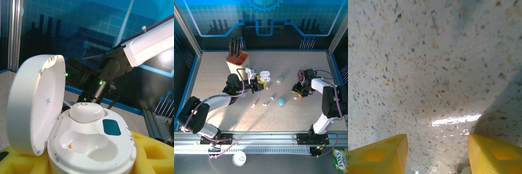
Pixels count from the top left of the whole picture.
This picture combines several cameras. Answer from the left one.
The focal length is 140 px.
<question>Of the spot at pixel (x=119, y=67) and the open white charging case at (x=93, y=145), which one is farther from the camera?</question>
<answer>The spot at pixel (x=119, y=67).</answer>
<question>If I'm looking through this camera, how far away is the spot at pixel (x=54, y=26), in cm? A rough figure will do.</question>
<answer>67 cm.</answer>
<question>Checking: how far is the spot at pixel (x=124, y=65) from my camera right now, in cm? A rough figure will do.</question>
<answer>31 cm.</answer>
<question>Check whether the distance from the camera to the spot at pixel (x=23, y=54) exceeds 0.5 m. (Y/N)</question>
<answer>Y.</answer>
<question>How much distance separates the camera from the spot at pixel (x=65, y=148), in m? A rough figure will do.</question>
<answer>0.06 m.</answer>
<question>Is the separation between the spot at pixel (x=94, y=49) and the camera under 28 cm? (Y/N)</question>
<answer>N.</answer>
